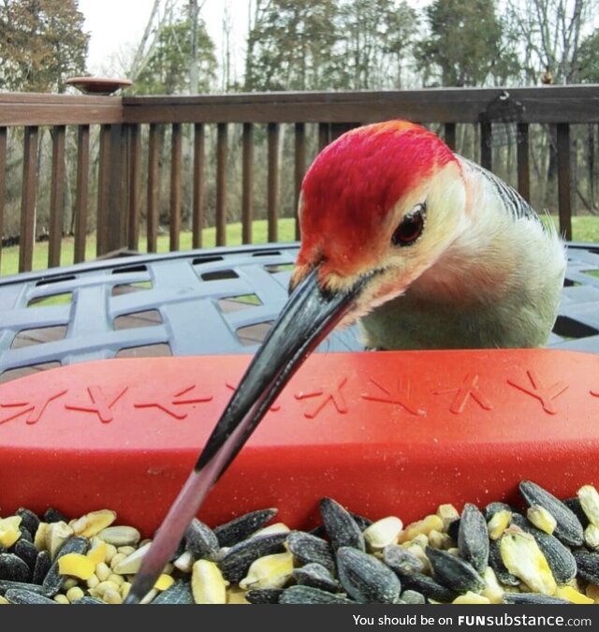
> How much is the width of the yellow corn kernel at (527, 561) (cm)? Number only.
0.6
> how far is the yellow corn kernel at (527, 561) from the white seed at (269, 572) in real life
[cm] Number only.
4.0
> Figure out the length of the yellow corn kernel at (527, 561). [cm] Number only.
1.2
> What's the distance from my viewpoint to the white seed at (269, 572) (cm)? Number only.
15.4
